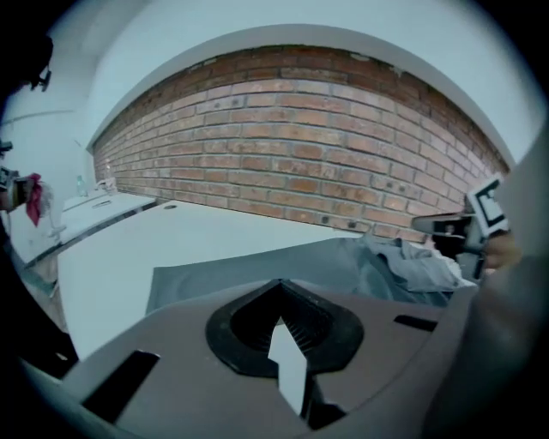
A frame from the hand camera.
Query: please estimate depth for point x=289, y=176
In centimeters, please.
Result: 44 centimeters
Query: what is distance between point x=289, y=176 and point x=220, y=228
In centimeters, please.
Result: 30 centimeters
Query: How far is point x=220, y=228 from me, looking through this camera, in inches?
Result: 16 inches
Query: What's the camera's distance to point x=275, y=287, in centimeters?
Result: 9 centimeters
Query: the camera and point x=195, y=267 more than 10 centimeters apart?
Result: Yes
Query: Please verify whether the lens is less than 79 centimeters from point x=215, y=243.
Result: Yes
